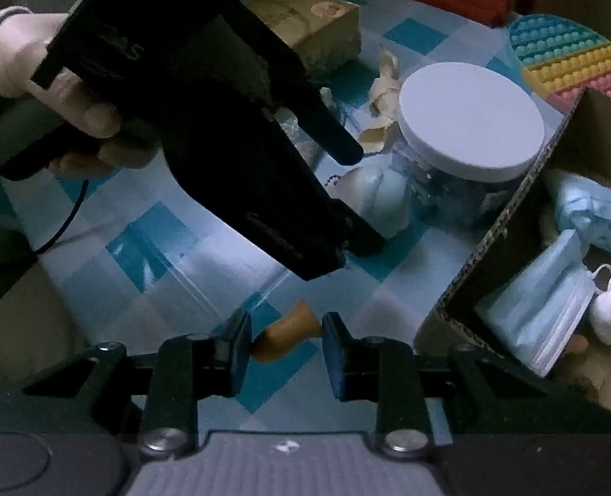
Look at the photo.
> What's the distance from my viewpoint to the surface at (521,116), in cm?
22.1 cm
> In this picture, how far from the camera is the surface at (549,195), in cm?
23.8 cm
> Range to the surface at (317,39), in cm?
29.4 cm
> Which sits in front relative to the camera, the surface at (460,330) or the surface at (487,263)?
The surface at (460,330)
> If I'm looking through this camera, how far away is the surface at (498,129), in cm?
21.6 cm
